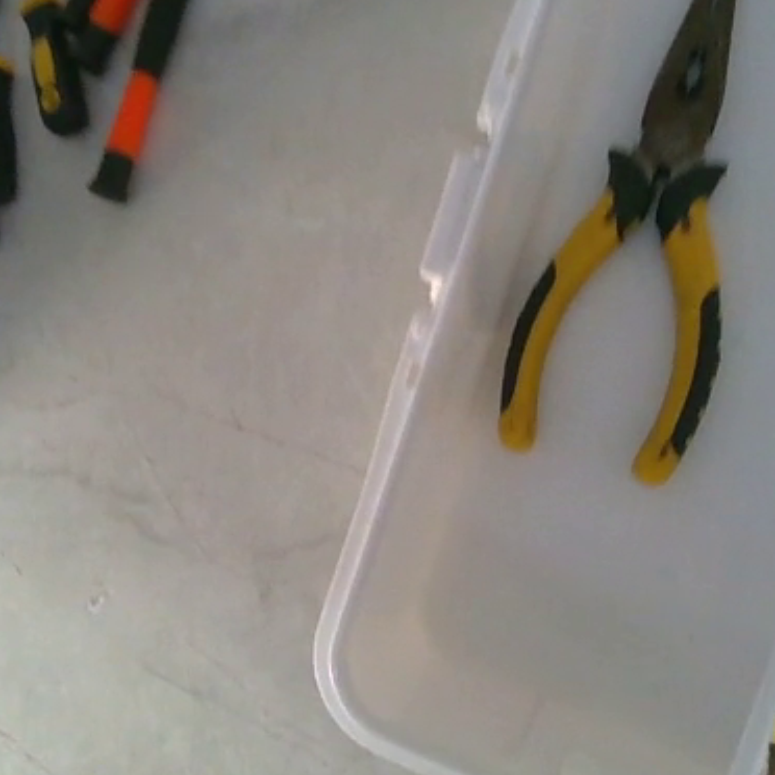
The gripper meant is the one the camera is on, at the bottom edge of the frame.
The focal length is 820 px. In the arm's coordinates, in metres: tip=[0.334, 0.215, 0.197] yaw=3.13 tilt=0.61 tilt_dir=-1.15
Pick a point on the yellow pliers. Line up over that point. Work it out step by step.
Yellow pliers: at (669, 171)
Spot straight below the gripper: (517, 589)
Offset right in the picture ≈ 0.051 m
Offset up in the picture ≈ 0.125 m
Picture right, in the arm's axes = (cos(yaw), sin(yaw)) = (cos(3.13), sin(3.13)) = (-1.000, 0.012)
Picture up, in the arm's axes = (-sin(yaw), cos(yaw)) = (-0.012, -1.000)
Move = offset right · picture right + offset up · picture up = 0.051 · (-1.000, 0.012) + 0.125 · (-0.012, -1.000) = (-0.052, -0.124) m
Goal = tip + move = (0.334, 0.215) + (-0.052, -0.124) = (0.282, 0.091) m
Length of the move = √((-0.052)² + (-0.124)²) = 0.134 m
Already lined up (within 0.02 m)? 0.134 ≥ 0.02, so no
